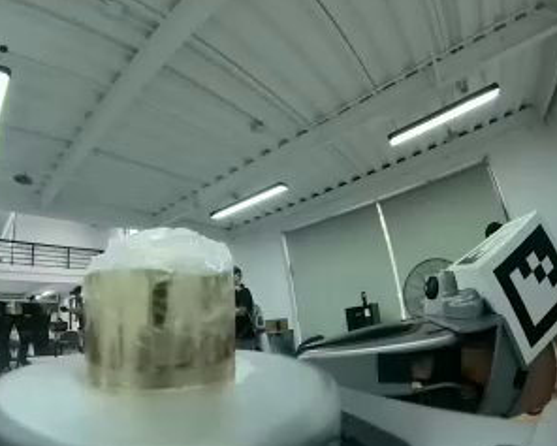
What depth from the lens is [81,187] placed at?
322.6 centimetres

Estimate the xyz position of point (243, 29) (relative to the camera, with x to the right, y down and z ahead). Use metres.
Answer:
(-0.158, -1.438, 1.954)

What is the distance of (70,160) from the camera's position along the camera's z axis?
242.4 centimetres

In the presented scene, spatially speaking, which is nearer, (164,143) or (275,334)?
(164,143)

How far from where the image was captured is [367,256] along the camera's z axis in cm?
541.1

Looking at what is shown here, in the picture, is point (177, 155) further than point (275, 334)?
No

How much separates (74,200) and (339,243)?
186.32 inches

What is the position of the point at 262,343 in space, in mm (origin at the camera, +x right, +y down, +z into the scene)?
(-139, 1550, 3597)

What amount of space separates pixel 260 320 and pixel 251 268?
242.9 centimetres

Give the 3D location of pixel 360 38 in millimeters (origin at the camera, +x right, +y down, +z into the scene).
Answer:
(776, -1514, 2332)

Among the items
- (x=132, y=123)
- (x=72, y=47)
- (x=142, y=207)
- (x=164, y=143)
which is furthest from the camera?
(x=142, y=207)

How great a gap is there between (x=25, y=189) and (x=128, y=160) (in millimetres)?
1618

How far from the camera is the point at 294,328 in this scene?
557.7 cm

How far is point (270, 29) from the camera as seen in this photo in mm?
2026

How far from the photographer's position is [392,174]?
5100mm

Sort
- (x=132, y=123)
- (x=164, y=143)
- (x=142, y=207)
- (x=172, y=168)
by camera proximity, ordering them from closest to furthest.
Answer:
(x=132, y=123), (x=164, y=143), (x=172, y=168), (x=142, y=207)

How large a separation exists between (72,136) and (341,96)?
9.228ft

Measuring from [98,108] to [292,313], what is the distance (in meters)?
4.884

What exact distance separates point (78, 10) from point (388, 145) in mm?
4137

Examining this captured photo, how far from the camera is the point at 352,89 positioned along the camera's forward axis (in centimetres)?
295.1

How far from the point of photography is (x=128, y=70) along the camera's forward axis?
183.8 cm

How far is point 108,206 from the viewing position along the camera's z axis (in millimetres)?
4011

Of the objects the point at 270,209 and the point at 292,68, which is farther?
the point at 270,209
